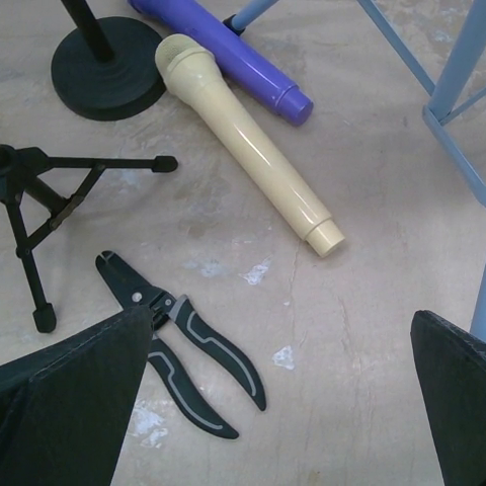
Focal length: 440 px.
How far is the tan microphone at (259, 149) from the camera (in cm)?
37.8
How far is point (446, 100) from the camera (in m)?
0.325
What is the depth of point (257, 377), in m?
0.323
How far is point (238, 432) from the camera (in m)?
0.316
